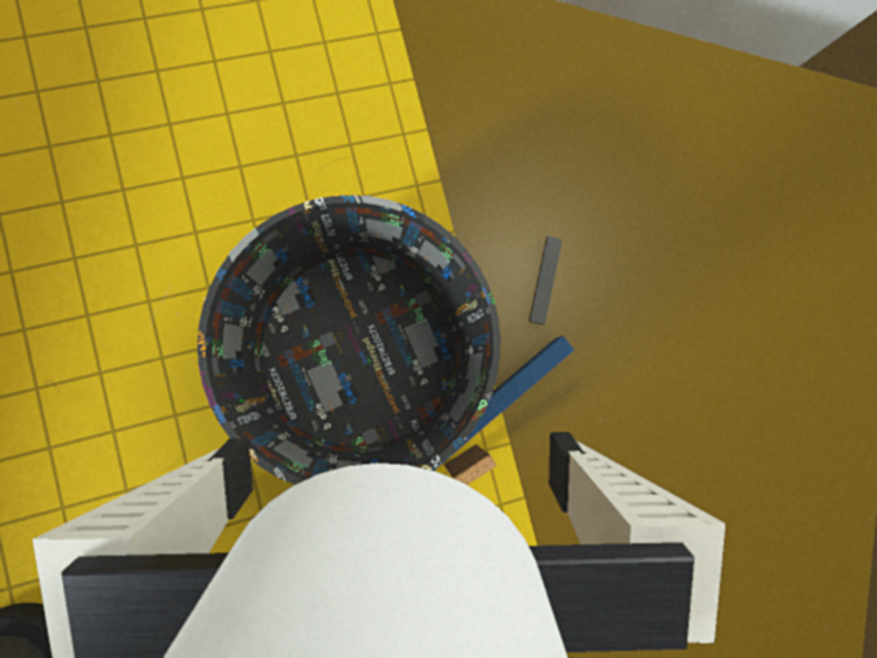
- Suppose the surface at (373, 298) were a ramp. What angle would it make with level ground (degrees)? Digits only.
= 0
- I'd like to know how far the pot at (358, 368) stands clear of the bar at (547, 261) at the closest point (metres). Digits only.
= 0.063
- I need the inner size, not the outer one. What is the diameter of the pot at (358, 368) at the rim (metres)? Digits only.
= 0.173
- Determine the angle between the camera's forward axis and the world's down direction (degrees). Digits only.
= 8
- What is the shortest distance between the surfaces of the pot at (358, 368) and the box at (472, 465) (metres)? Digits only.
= 0.030
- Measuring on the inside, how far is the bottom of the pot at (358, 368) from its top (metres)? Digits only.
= 0.116
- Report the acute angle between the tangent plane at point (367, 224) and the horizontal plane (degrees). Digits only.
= 87
